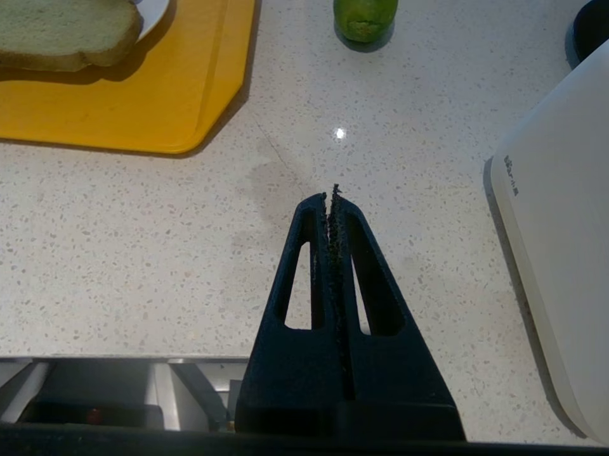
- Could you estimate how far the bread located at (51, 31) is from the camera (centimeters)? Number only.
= 34.4
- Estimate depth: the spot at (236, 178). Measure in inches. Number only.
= 13.6
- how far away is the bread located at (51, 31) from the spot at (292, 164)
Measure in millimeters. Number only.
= 241
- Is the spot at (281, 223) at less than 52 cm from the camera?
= yes
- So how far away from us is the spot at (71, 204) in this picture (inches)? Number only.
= 12.6
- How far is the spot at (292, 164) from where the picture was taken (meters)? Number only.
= 0.357
